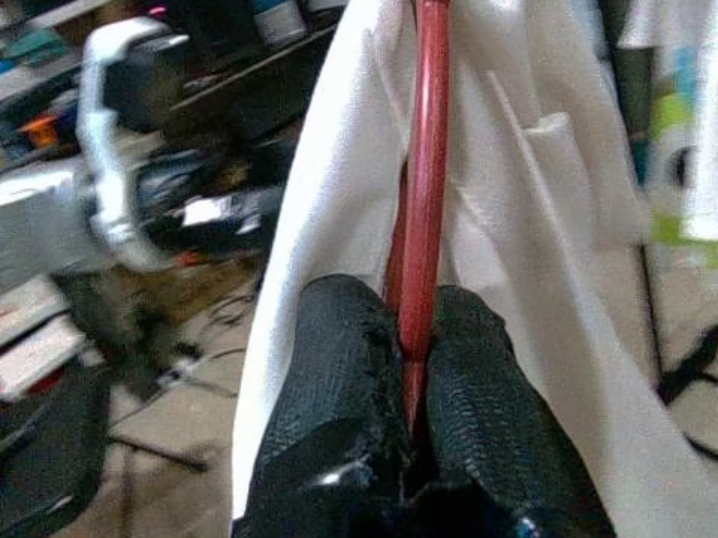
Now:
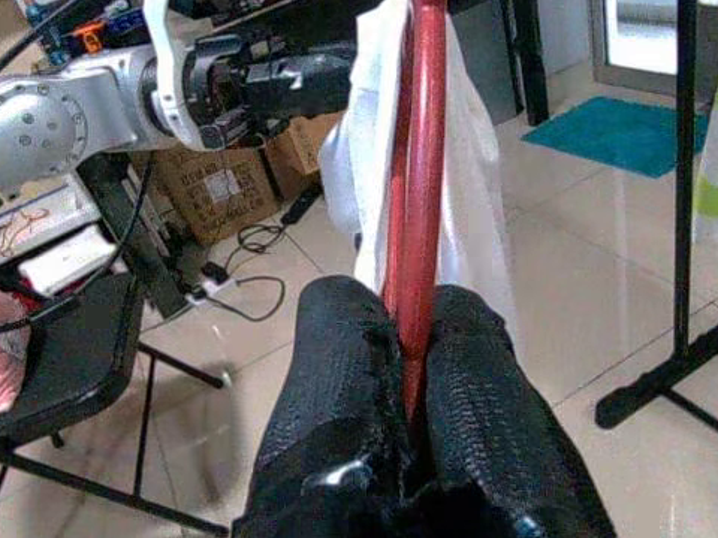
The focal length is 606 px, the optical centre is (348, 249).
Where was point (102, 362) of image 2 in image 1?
[73, 466]
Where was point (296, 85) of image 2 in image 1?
moved
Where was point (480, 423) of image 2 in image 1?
on the gripper
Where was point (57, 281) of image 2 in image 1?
[24, 380]
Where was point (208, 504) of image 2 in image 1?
out of view
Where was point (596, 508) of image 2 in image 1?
on the gripper
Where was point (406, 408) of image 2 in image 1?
on the gripper
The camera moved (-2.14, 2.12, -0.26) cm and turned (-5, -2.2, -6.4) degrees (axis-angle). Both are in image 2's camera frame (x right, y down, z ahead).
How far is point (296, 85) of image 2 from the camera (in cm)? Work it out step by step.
Same point in image 1: it moved, so can't triangulate
Depth ≈ 32.2 cm
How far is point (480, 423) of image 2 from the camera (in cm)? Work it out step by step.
Same point in image 1: it moves with the camera, so can't triangulate
Depth ≈ 6.2 cm
